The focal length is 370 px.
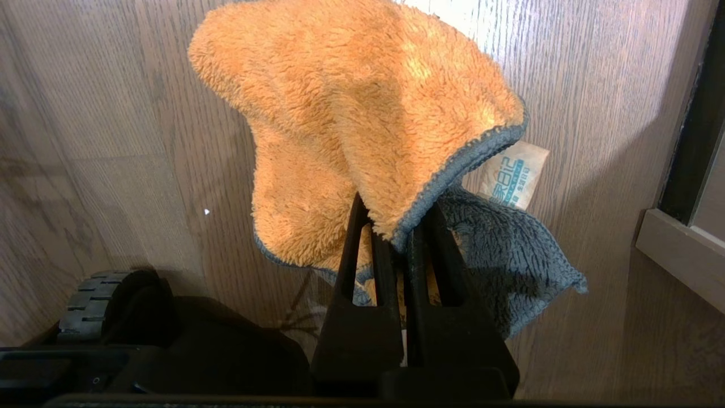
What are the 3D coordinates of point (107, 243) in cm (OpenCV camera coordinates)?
(-36.4, 5.1, 51.1)

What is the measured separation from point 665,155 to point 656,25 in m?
0.150

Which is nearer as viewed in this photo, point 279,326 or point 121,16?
point 121,16

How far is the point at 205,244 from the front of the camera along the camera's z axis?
0.505 m

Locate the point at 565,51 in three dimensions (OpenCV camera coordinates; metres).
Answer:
(0.214, -0.166, 0.386)

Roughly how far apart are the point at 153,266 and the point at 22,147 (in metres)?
0.217

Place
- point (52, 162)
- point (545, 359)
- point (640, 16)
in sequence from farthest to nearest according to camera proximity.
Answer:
point (545, 359) → point (52, 162) → point (640, 16)

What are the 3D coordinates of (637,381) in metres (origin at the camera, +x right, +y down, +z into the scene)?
(0.437, 0.279, 0.578)

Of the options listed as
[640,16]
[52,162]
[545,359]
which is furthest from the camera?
[545,359]

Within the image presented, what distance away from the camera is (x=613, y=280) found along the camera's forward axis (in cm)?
50.4

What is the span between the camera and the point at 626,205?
0.459 metres

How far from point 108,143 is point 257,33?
430 mm

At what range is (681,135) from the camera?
0.421m

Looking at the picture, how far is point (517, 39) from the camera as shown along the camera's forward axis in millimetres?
383

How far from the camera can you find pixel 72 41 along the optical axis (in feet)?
1.323

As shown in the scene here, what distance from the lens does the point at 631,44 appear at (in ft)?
1.250

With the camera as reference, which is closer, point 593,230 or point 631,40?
point 631,40

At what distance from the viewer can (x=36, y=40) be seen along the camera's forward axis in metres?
0.404

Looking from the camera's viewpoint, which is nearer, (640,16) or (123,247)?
(640,16)

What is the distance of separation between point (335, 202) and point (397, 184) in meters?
0.034

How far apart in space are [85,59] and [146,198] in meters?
0.173

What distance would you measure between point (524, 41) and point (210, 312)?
55.1 centimetres

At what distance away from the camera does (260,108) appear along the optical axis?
128 millimetres
